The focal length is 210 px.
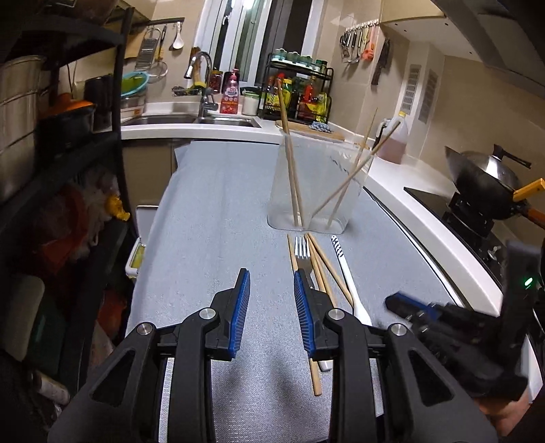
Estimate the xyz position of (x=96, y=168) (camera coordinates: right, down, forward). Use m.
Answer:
(-0.700, -0.210, 0.588)

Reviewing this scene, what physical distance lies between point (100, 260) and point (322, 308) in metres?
0.79

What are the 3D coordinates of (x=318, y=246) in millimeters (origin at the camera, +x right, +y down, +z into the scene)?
(71, 38, 318)

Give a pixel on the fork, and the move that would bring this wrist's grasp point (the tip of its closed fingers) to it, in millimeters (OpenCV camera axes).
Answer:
[302,250], offset (45, 9, 179)

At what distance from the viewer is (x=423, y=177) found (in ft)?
2.56

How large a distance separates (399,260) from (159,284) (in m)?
0.38

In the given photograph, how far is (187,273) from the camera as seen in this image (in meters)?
0.24

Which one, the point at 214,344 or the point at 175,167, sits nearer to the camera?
the point at 214,344

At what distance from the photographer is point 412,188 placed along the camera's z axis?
524 millimetres

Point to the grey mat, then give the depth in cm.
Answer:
(211, 218), 33.6 cm

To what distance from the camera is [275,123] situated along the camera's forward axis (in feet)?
3.32

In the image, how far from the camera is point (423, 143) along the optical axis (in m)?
0.84

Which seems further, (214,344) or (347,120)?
(347,120)

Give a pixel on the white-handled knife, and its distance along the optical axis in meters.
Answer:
(344, 269), 0.288 meters

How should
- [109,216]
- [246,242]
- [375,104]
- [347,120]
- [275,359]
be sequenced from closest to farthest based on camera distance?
[275,359] < [246,242] < [109,216] < [375,104] < [347,120]

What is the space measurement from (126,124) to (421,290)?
1.21 metres

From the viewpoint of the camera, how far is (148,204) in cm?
79.2

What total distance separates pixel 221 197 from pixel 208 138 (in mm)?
434

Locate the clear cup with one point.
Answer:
(317, 184)

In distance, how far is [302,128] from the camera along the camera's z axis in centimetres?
92.1

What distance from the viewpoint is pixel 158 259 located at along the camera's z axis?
9.57 inches
